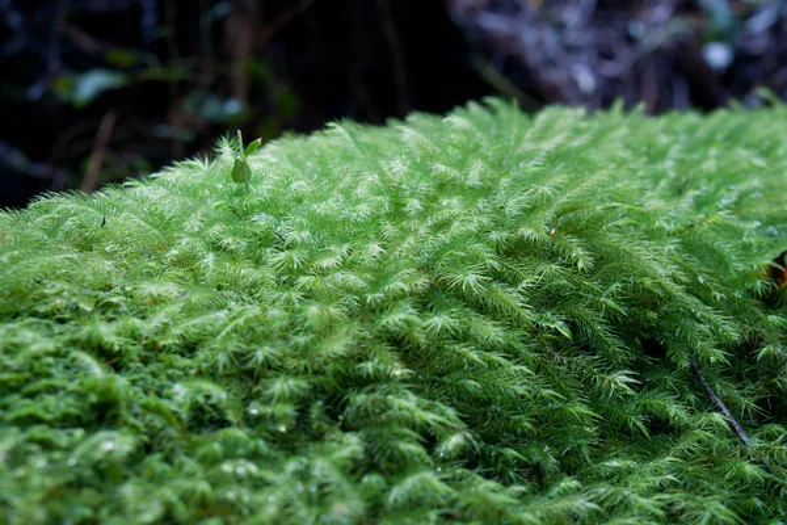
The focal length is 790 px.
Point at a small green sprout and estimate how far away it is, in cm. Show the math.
Location: (242, 160)
Opposite edges: (239, 130), (247, 190)
Span in the image = sqrt((247 - 239)^2 + (190 - 130)^2) = 61 px
Real span ≈ 2.6 cm
Depth = focal length * real span / span in the image = 790 * 2.6 / 61 = 33.7 cm
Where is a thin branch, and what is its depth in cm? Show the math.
Location: (718, 400)
Opposite edges: (690, 355), (749, 445)
Span in the image = sqrt((749 - 690)^2 + (445 - 355)^2) = 108 px
Real span ≈ 4.3 cm
Depth = focal length * real span / span in the image = 790 * 4.3 / 108 = 31.5 cm
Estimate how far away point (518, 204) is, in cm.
34.6
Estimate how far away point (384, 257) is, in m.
0.32
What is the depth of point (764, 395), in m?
0.33
